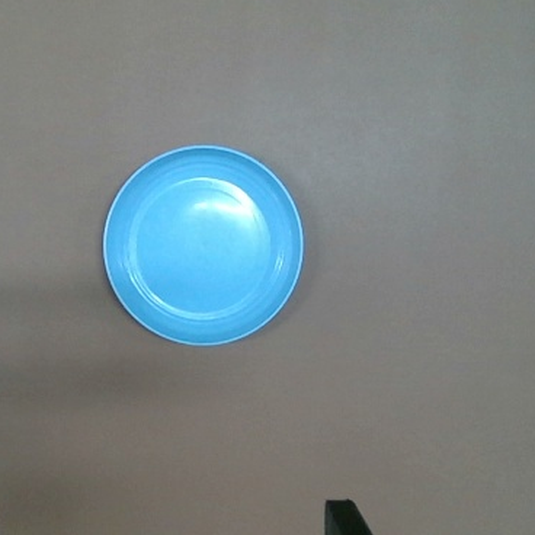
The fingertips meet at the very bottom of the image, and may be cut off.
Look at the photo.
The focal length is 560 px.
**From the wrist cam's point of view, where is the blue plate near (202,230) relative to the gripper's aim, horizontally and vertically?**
right 0.020 m, up 0.087 m

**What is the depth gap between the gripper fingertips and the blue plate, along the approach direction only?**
0.419 m

